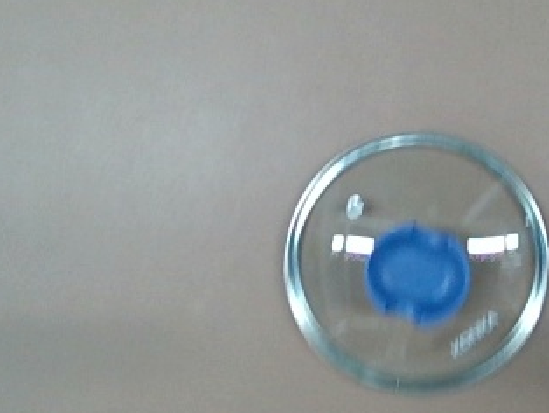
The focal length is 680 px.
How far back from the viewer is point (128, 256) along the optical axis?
48.2 cm

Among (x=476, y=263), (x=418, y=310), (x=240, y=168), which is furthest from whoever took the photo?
(x=240, y=168)

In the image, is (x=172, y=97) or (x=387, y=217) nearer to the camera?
(x=387, y=217)

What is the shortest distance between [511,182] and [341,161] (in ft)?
0.369

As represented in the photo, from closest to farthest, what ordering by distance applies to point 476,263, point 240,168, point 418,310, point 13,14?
point 418,310 → point 476,263 → point 240,168 → point 13,14

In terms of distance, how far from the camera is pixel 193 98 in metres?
0.471

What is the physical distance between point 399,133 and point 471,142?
0.156 ft

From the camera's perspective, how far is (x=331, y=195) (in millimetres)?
453

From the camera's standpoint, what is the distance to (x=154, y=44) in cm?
47.6

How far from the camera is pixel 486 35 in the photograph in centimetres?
43.0

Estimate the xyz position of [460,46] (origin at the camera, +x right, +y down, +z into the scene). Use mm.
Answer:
(122, -105, 433)

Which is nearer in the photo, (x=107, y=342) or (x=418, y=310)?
(x=418, y=310)

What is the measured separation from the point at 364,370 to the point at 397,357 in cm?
2.4

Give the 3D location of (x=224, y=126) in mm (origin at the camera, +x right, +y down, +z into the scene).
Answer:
(-32, -53, 467)

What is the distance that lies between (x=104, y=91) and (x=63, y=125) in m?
0.036

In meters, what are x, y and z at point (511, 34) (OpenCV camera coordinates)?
(0.154, -0.113, 0.426)

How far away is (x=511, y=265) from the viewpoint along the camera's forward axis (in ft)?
1.404

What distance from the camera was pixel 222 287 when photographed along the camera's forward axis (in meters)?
0.469

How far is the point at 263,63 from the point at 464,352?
23.4 cm

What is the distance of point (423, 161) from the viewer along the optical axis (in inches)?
17.30

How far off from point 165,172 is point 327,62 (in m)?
0.133

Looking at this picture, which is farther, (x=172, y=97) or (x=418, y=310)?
(x=172, y=97)

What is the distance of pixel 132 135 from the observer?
480mm
